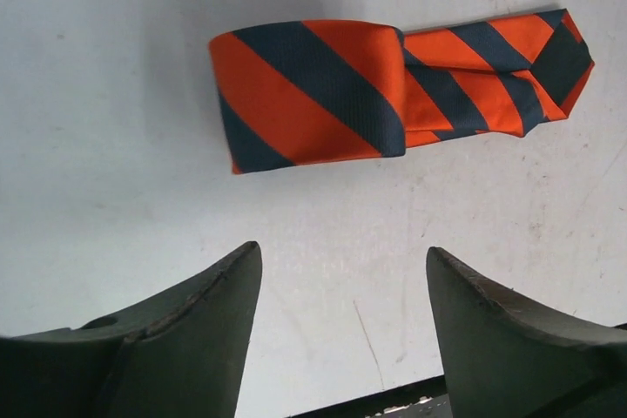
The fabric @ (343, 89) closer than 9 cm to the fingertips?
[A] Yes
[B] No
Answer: A
